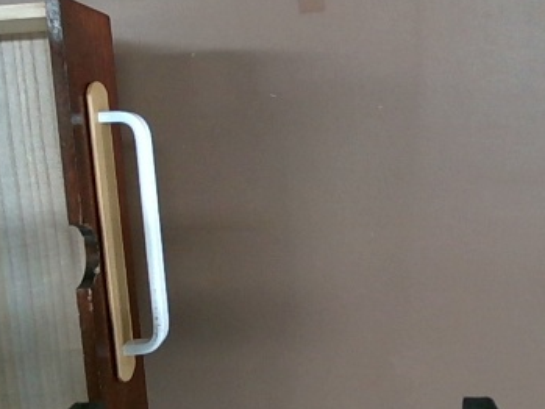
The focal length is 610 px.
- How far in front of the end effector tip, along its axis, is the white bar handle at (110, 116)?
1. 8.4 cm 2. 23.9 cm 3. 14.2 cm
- 2. 23.9 cm
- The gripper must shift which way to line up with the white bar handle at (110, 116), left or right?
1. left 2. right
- 1. left
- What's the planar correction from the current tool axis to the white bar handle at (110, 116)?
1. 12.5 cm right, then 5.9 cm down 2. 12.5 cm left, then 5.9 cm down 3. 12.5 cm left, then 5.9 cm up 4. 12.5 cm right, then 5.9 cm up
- 3. 12.5 cm left, then 5.9 cm up
